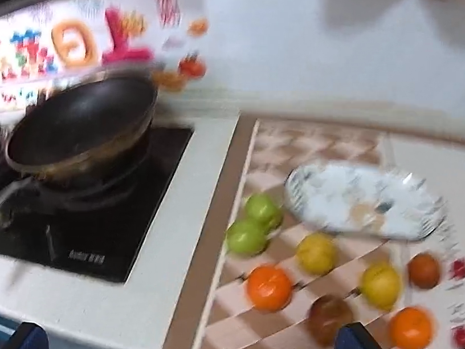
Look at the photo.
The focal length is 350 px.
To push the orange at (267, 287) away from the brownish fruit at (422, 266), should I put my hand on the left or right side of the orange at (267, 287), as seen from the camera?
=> right
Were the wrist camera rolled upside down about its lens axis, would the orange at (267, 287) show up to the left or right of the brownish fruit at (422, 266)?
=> right
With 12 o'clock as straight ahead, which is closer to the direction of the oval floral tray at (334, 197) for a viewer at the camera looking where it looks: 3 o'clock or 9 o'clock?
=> 3 o'clock
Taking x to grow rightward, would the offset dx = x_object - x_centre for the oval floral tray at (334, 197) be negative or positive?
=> positive
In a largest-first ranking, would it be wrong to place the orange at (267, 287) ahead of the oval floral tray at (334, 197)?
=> yes
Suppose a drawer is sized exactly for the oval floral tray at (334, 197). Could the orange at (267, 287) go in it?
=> yes
